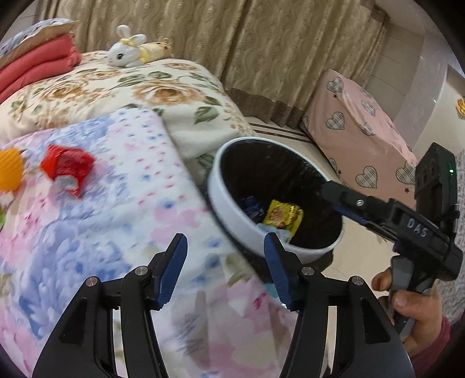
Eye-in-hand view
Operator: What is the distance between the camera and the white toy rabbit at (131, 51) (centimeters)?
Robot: Its depth is about 47.2 centimeters.
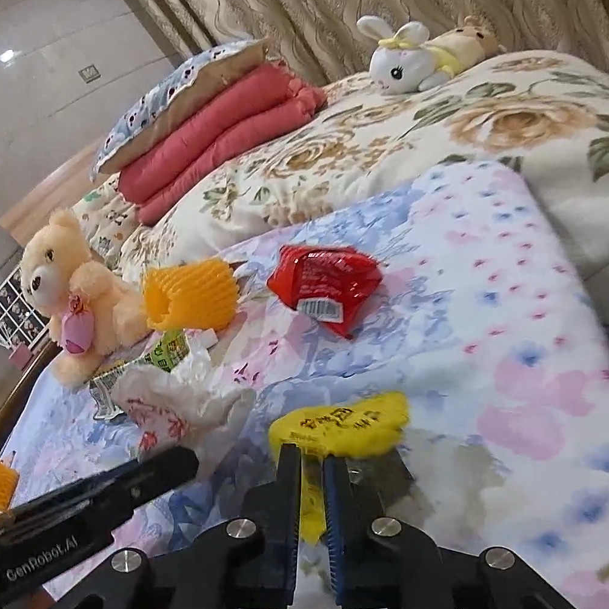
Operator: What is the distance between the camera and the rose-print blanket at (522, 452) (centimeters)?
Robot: Its depth is about 13.0 centimeters.
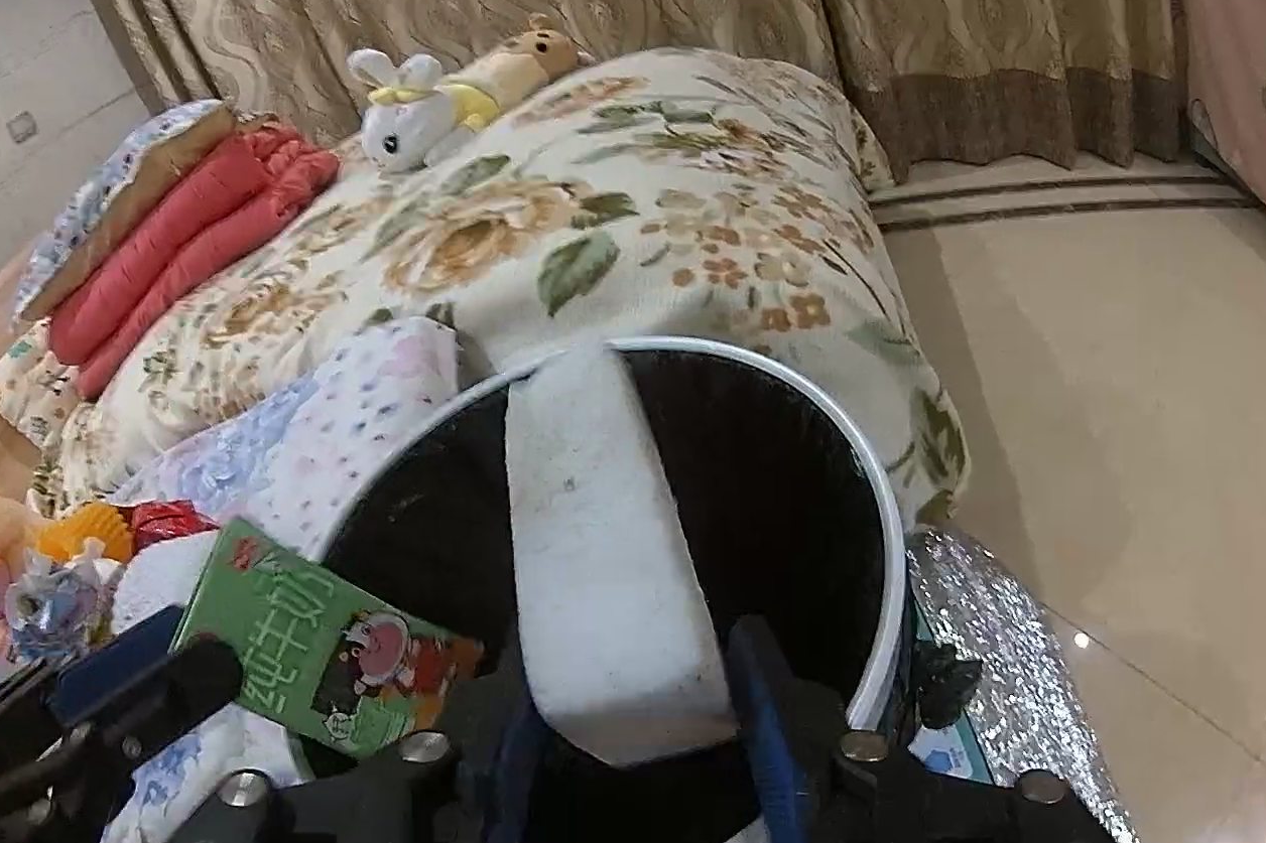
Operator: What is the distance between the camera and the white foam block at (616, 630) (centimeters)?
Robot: Its depth is about 9.4 centimeters.
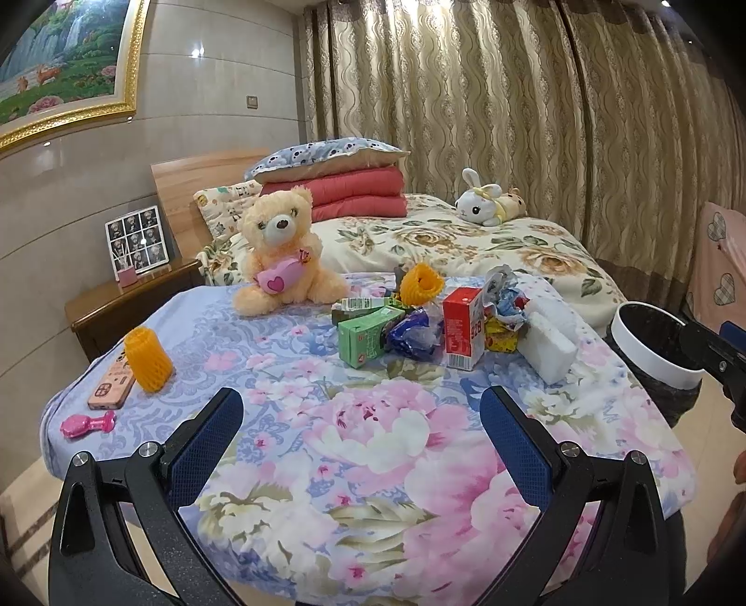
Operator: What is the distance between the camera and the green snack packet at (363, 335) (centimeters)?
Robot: Its depth is about 32.0 centimeters.
